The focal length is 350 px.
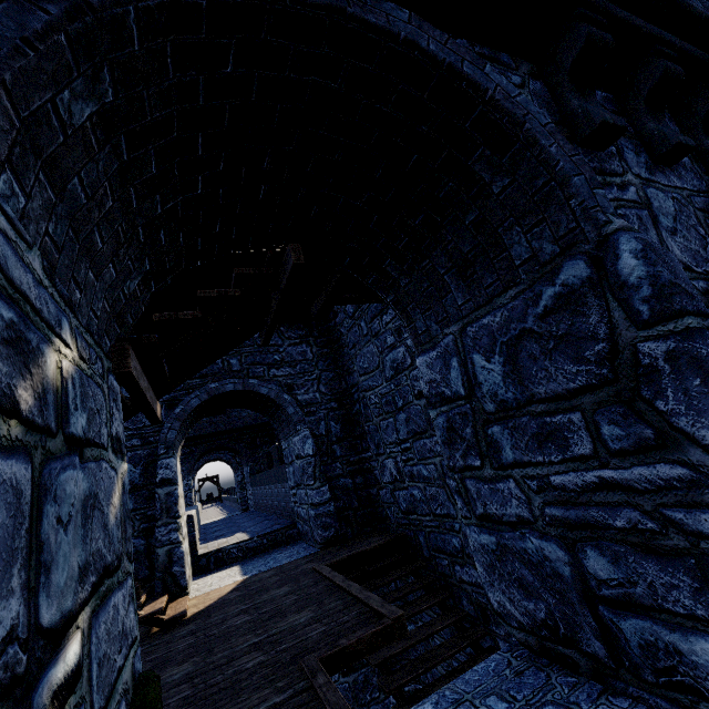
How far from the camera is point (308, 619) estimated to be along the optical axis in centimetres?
468

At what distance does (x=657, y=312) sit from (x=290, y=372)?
8416 millimetres

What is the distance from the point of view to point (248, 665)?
3914 millimetres

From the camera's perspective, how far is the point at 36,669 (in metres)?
1.00

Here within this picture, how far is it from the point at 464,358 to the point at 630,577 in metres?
1.85

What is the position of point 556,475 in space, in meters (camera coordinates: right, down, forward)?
(1.46, 0.87, 2.55)

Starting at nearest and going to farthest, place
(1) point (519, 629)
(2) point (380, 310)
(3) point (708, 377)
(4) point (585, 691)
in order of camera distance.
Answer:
(3) point (708, 377) < (4) point (585, 691) < (1) point (519, 629) < (2) point (380, 310)

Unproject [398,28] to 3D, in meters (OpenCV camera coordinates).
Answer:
(0.25, -1.86, 2.02)

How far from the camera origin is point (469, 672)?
9.61 ft

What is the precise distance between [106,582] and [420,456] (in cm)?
587

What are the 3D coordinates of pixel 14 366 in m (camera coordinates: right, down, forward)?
(-1.06, 0.04, 1.10)

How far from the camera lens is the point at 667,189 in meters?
2.90

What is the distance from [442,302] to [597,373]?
1.50m

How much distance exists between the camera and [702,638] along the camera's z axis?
1.89 m

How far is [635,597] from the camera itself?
2168 mm

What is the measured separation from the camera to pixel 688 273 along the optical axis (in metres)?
2.52

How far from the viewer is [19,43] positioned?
44.5 inches

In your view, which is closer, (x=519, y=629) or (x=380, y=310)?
(x=519, y=629)

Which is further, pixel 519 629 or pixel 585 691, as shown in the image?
pixel 519 629

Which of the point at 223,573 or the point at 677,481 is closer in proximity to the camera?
the point at 677,481

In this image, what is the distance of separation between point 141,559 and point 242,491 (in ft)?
65.7

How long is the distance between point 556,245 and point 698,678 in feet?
8.45

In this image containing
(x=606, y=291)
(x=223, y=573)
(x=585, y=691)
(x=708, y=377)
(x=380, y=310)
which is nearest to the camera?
(x=708, y=377)
